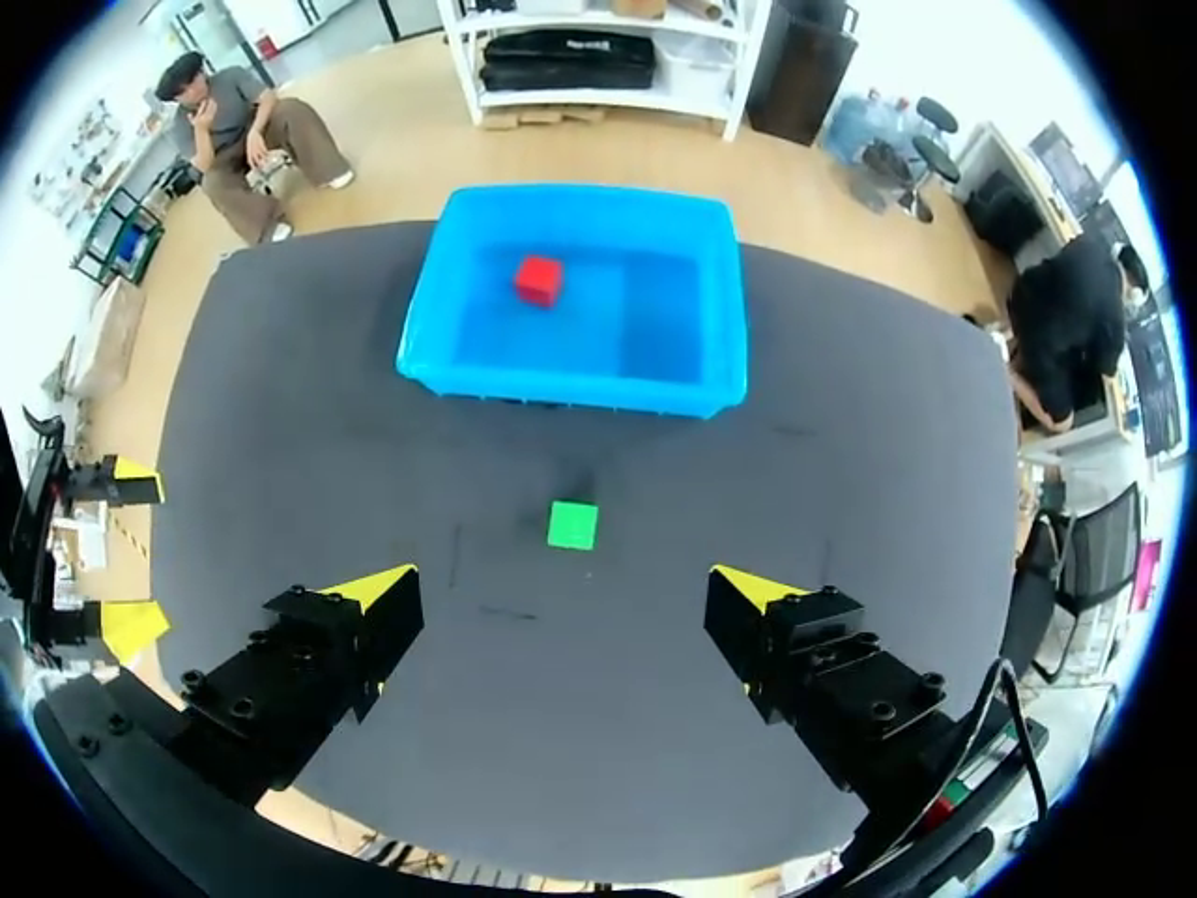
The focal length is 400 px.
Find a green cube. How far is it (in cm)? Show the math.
Pixel: (571, 519)
Endpoints: (548, 522), (595, 528)
Apparent size = sqrt((595 - 548)^2 + (528 - 522)^2) = 47 px
Physical size ≈ 3.1 cm
Distance = focal length * physical size / apparent size = 400 * 3.1 / 47 = 26.4 cm
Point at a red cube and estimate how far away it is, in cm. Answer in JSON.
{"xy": [537, 279], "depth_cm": 29.2}
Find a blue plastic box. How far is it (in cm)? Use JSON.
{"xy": [646, 328], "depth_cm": 31.3}
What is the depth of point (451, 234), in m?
0.275
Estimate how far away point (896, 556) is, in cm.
26.6
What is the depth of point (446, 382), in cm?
26.4
